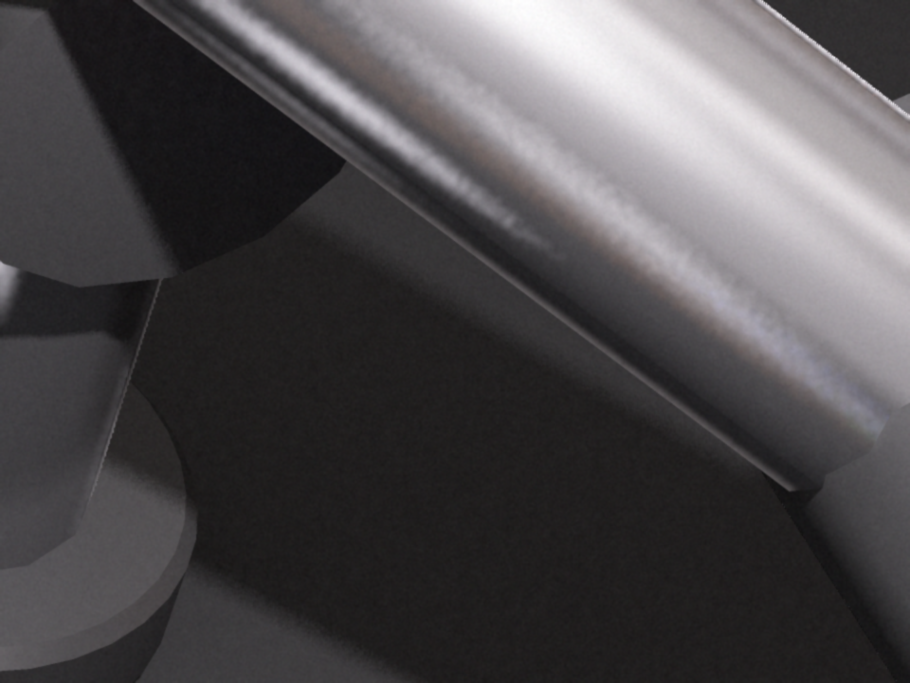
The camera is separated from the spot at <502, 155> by 844 millimetres.
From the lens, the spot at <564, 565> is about 1135 millimetres away.
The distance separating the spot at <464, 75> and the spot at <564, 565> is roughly 320 millimetres.
